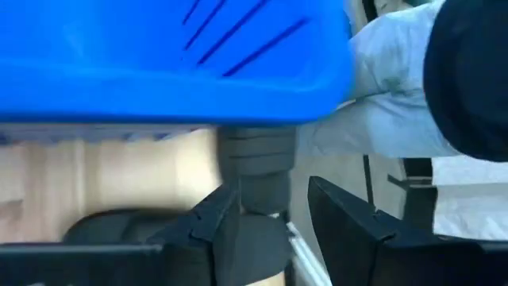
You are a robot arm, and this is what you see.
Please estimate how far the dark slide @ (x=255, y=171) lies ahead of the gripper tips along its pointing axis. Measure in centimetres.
19.4 cm.
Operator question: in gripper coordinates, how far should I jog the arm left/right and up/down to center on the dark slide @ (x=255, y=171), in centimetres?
In the tool frame, pointing the fingers straight at the dark slide @ (x=255, y=171) calls for a shift of 1.0 cm to the left and 8.6 cm down.
